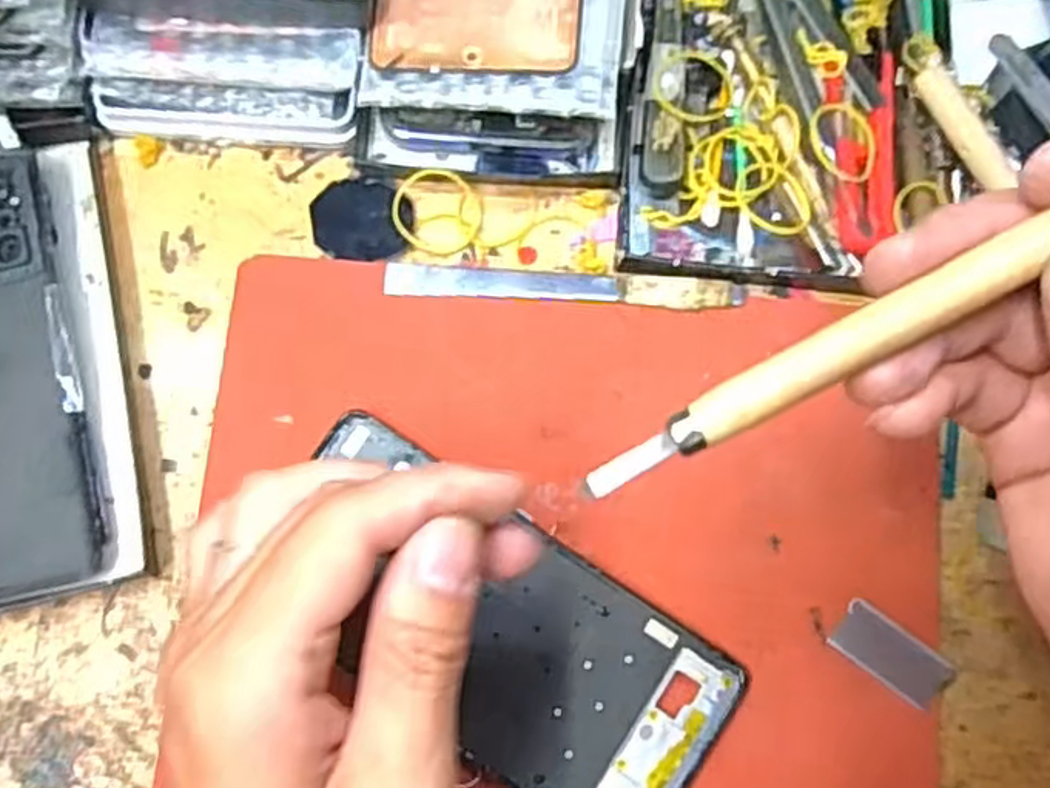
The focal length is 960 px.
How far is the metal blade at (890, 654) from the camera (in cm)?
31.6
